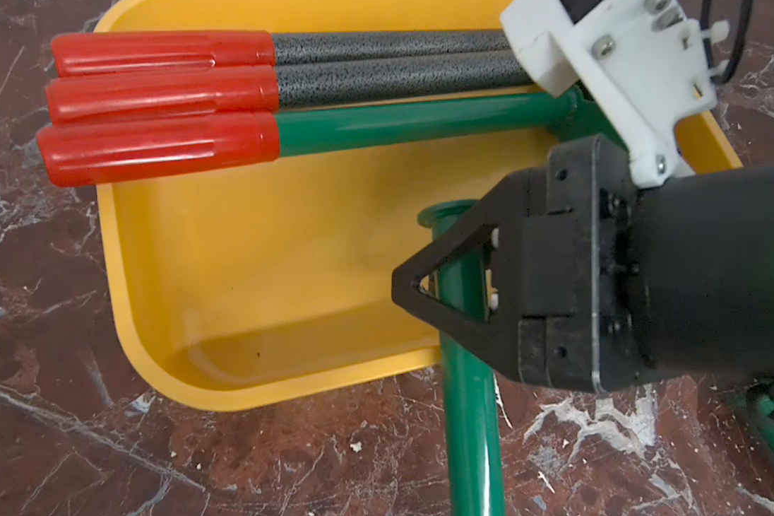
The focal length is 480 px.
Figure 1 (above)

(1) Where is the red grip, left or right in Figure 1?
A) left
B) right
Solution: A)
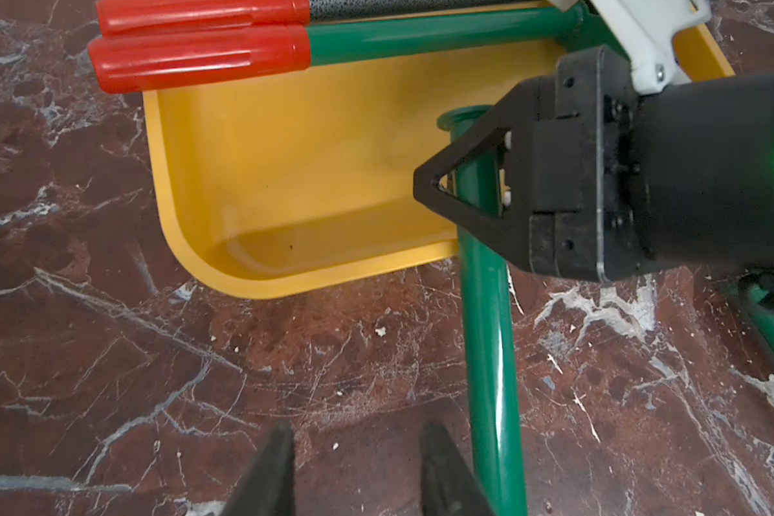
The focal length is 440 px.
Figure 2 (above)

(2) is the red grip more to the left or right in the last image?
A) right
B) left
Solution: B)
